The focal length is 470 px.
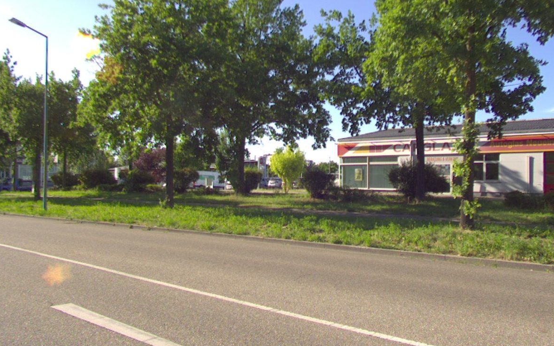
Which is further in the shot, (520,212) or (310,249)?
(520,212)

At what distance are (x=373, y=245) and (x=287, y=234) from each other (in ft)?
8.79

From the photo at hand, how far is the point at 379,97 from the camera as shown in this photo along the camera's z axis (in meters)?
19.7

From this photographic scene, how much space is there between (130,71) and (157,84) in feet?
4.06

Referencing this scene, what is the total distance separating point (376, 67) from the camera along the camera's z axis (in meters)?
13.1

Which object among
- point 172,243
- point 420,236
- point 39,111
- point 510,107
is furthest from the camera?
point 39,111

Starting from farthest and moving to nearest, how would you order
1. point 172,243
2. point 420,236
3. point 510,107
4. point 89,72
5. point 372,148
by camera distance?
1. point 372,148
2. point 89,72
3. point 510,107
4. point 172,243
5. point 420,236

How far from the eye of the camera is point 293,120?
25.2 meters

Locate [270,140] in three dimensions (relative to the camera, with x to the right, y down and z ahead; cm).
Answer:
(-41, -212, 3134)

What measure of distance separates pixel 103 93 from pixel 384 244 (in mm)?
12665

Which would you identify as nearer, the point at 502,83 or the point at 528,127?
the point at 502,83

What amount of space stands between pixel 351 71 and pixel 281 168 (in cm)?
1955

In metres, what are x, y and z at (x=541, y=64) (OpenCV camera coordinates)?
(6.08, -2.41, 10.67)

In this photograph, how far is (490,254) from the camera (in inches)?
379

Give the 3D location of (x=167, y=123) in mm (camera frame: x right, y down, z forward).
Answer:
(-4117, -1815, 17826)

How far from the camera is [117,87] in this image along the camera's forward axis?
1636 cm

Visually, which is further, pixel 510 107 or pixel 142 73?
pixel 510 107

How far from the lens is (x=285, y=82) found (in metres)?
26.4

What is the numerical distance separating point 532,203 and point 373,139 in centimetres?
1700

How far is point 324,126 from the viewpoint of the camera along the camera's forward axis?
2873 cm

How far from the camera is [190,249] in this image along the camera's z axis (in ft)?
36.4

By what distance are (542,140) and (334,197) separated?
531 inches

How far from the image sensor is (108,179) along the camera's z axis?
141 feet
